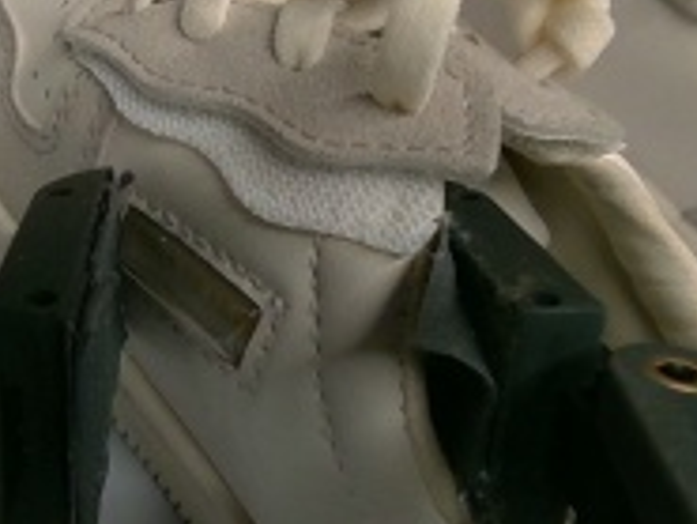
What is the true 3D distance from point (348,126) to point (141,92)? Give it in m. Reply in plain English.
=> Roughly 0.024 metres.
Is the distance from the camera to point (695,209) smaller than the distance from the camera to point (348,126)? Yes or no?
=> no
Range to point (62,212)? Give it in m. Reply in plain English.
=> The depth is 0.084 metres.
If I drew a straight line from point (401,311) to point (597,288), how long would it be? Give it in m. Reply in plain English.
=> Approximately 0.037 metres.
the depth at point (597,288)? Give it in m. Reply in plain English.
=> 0.112 metres, roughly.
